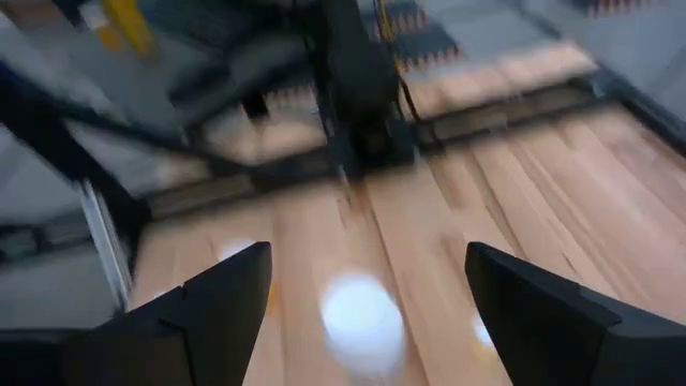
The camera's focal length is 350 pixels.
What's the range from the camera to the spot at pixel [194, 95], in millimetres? 605 millimetres
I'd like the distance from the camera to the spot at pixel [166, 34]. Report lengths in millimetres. 781 millimetres
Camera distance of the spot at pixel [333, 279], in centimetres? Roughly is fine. 41 centimetres
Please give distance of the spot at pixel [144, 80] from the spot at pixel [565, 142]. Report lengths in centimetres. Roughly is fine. 74 centimetres
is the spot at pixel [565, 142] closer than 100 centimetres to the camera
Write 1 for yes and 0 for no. 1
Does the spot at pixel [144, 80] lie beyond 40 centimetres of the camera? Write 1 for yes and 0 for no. 1
